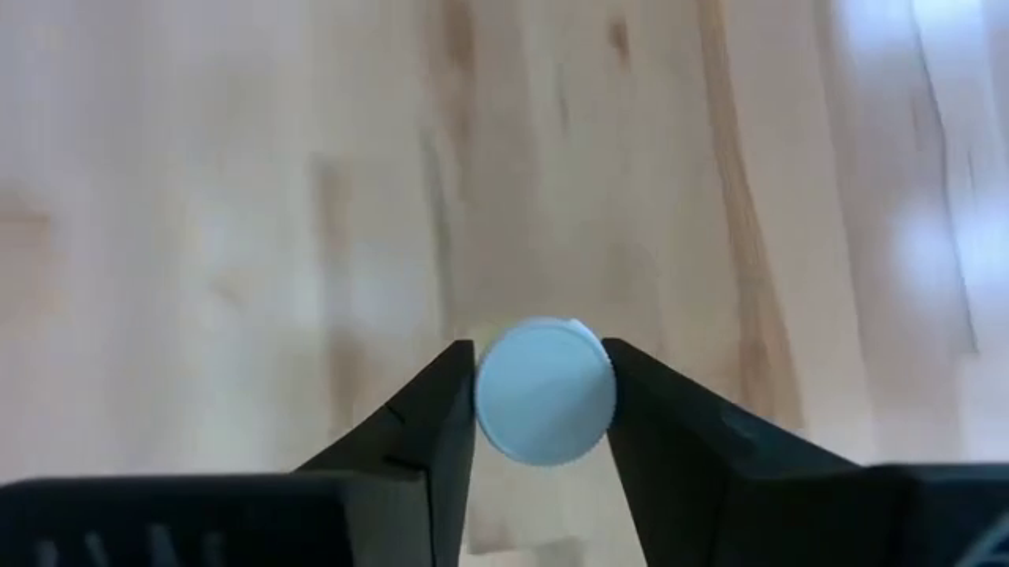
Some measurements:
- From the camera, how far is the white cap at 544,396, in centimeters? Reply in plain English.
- The white cap at 544,396 lies at roughly 9.1 centimeters from the camera.
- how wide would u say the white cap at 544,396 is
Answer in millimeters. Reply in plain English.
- In reality, the white cap at 544,396 is 25 millimeters wide.
